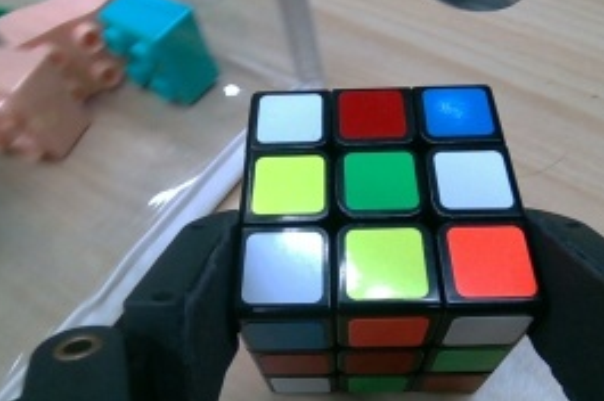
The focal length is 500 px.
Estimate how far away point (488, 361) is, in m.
0.095
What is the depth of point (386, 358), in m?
0.093
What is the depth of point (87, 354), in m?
0.062
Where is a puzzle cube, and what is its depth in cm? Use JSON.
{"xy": [388, 299], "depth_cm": 7.8}
